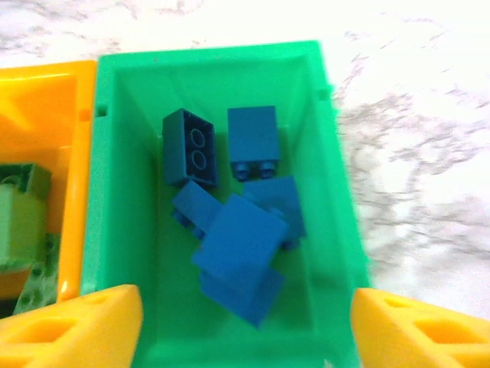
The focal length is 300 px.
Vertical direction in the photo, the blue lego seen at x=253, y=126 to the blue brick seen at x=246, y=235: down.
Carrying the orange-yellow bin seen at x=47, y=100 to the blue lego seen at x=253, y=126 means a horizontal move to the right in the frame.
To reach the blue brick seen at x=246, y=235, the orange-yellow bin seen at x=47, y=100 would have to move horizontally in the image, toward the right.
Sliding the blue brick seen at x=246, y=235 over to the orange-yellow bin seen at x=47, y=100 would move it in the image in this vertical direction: up.
